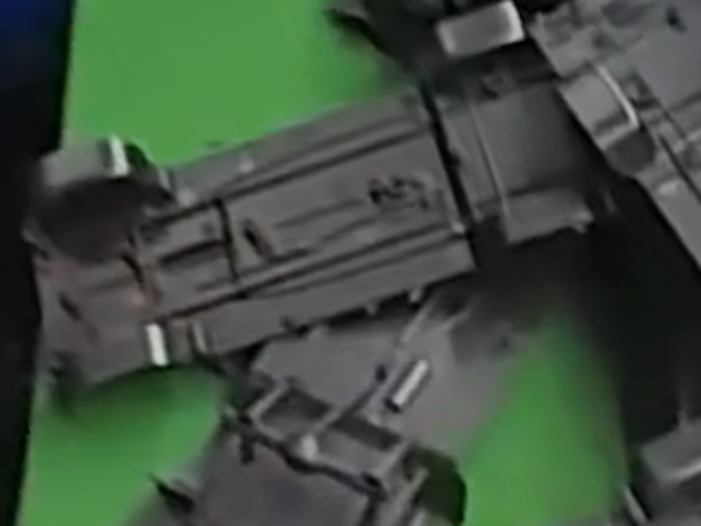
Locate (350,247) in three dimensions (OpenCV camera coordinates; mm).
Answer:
(0, -4, 469)

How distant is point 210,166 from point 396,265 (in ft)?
0.231

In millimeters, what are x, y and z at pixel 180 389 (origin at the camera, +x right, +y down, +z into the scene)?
(-49, 36, 454)

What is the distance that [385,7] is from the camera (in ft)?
1.855

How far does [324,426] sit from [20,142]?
418 millimetres

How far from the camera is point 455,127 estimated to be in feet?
1.560

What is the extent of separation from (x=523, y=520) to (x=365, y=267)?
3.47 inches

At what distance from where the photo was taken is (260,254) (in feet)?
1.551

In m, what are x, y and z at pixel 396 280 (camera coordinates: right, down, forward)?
(0.013, 0.005, 0.462)

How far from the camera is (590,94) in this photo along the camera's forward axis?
43.4 cm

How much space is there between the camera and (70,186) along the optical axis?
49.2cm

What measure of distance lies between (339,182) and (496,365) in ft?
0.243

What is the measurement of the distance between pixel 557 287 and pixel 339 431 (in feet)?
0.271

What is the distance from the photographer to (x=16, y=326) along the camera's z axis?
2.581 feet

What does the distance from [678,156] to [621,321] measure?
0.057 m

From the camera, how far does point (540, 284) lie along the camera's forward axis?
1.542ft

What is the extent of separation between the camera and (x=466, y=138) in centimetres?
47.4

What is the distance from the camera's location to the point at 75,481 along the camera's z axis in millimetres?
449
